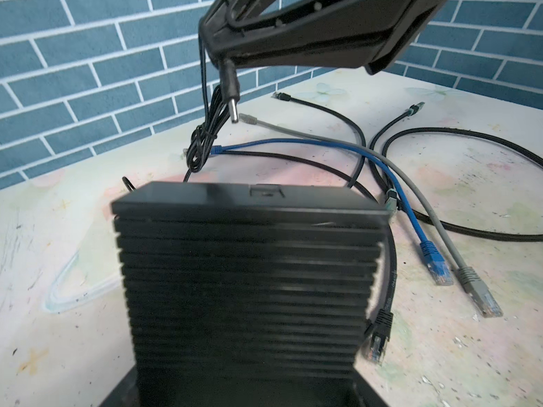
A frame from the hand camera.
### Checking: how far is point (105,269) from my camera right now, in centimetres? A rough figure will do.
Looks like 24 cm.

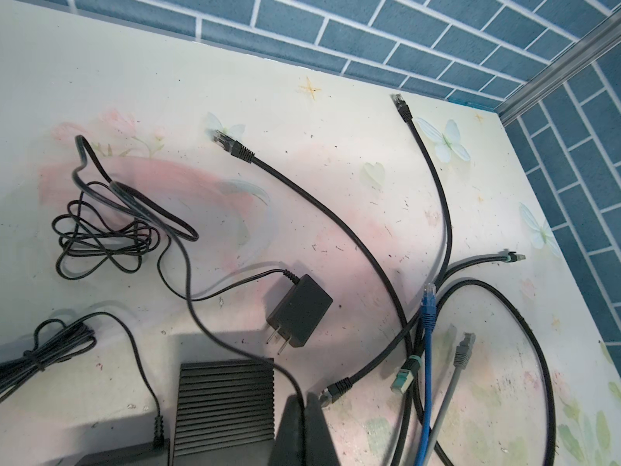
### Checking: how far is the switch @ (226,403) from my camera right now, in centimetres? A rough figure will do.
Looks like 17 cm.

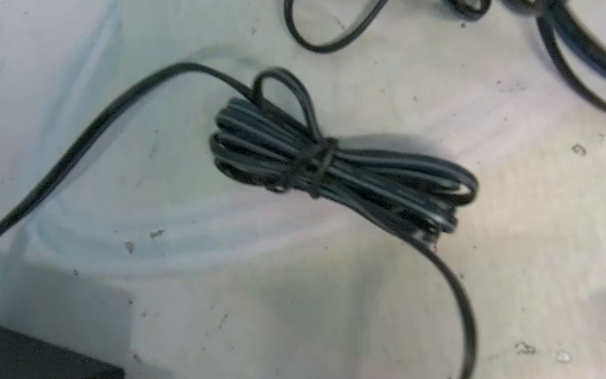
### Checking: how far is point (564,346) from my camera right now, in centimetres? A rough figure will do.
Looks like 8 cm.

